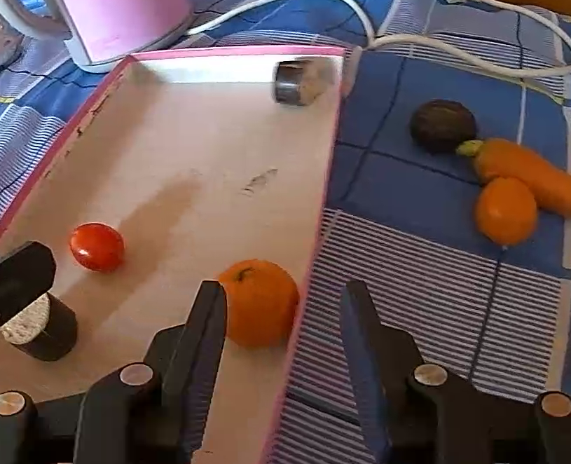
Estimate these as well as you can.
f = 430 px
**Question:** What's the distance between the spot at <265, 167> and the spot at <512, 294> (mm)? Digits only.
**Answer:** 162

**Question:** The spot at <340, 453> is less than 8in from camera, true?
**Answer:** yes

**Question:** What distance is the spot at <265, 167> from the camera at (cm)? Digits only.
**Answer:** 26

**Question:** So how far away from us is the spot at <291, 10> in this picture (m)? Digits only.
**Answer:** 0.38

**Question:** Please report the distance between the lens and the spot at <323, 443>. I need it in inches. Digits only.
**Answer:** 6

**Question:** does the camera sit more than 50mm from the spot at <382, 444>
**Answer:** yes

